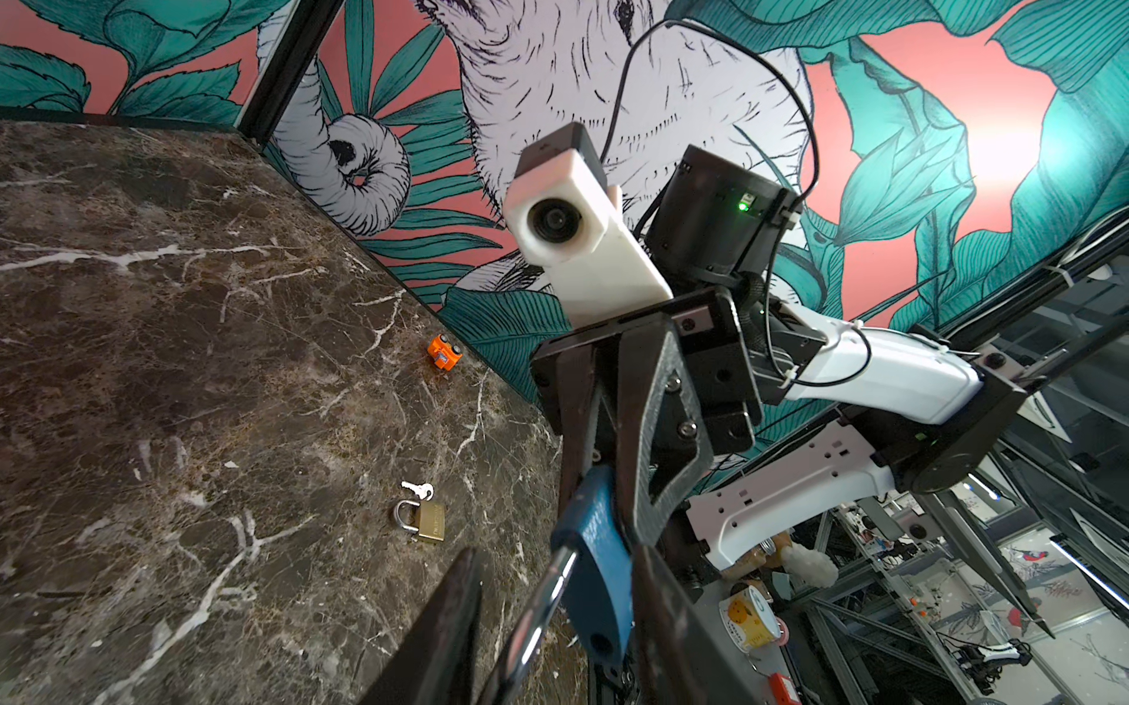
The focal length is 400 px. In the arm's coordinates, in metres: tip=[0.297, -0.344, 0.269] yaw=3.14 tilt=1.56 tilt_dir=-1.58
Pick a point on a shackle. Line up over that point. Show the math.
Shackle: at (536, 615)
Going straight down, the gripper lands at: (549, 569)
Offset right in the image ≈ -0.002 m
Offset up in the image ≈ -0.010 m
Image right, in the arm's axes = (cos(yaw), sin(yaw)) = (cos(3.14), sin(3.14)) = (-1.000, 0.002)
Image up, in the arm's axes = (-sin(yaw), cos(yaw)) = (-0.002, -1.000)
Move = offset right * image right + offset up * image up = -0.002 * (-1.000, 0.002) + (-0.010) * (-0.002, -1.000) = (0.002, 0.010) m
Target = tip + move = (0.297, -0.344) + (0.002, 0.010) = (0.299, -0.334) m
Length of the move = sqrt(0.002^2 + 0.010^2) = 0.010 m
Lined up to begin with (within 0.02 m)? 0.010 < 0.02, so yes
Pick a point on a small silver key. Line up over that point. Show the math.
Small silver key: at (418, 489)
Going straight down, the gripper lands at: (549, 569)
Offset right in the image ≈ 0.046 m, ignoring height (the point only appears left of the landing spot because of the viewpoint)
Offset up in the image ≈ 0.232 m
Image right, in the arm's axes = (cos(yaw), sin(yaw)) = (cos(3.14), sin(3.14)) = (-1.000, 0.002)
Image up, in the arm's axes = (-sin(yaw), cos(yaw)) = (-0.002, -1.000)
Move = offset right * image right + offset up * image up = 0.046 * (-1.000, 0.002) + 0.232 * (-0.002, -1.000) = (-0.046, -0.232) m
Target = tip + move = (0.297, -0.344) + (-0.046, -0.232) = (0.251, -0.576) m
Length of the move = sqrt((-0.046)^2 + (-0.232)^2) = 0.237 m
Lined up to begin with (within 0.02 m)? 0.237 >= 0.02, so no
